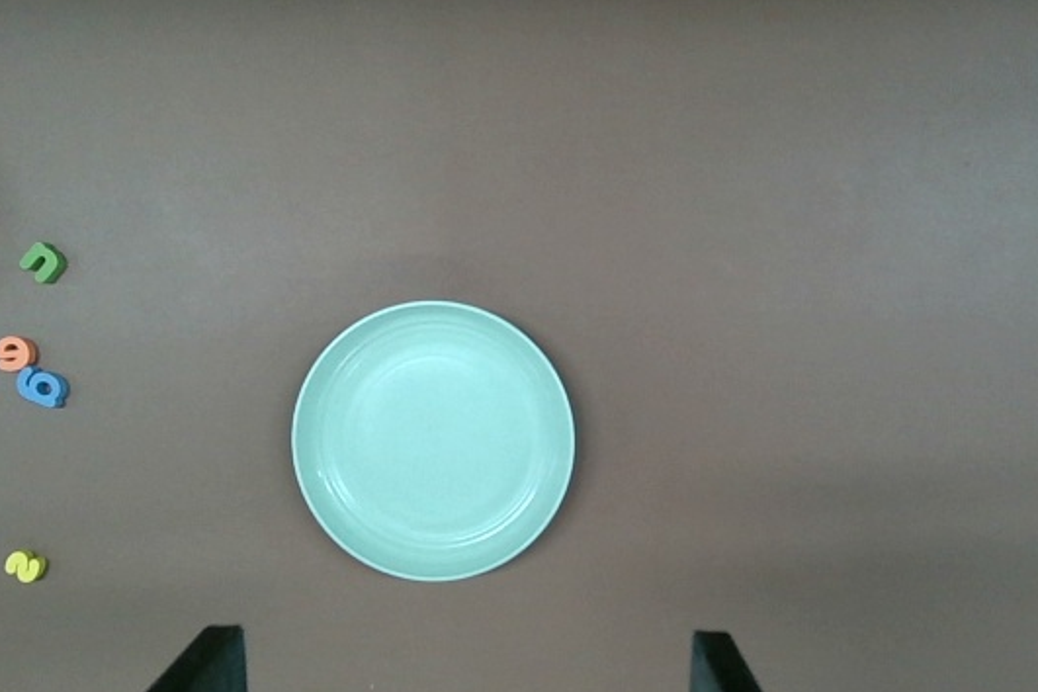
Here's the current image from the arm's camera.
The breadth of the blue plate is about 20.0 centimetres.
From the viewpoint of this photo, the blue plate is 55.2 centimetres away.
